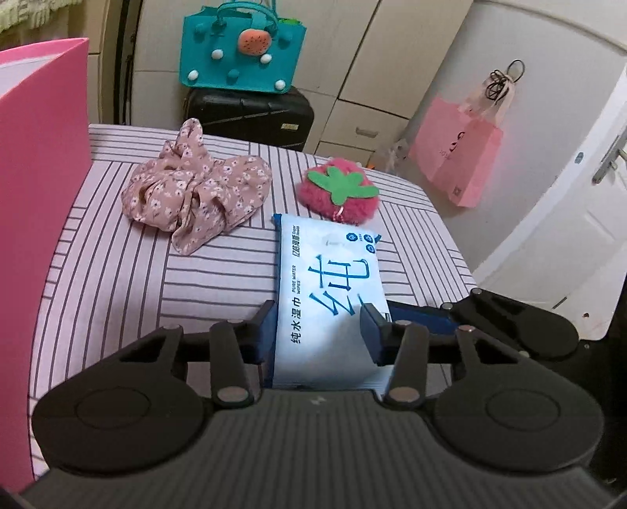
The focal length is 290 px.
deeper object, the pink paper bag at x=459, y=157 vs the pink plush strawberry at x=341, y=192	The pink paper bag
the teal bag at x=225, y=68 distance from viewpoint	60cm
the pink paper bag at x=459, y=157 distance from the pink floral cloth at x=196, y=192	82cm
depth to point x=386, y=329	11cm
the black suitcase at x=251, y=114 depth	68cm
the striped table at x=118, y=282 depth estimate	14cm
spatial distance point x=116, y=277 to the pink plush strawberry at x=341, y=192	17cm
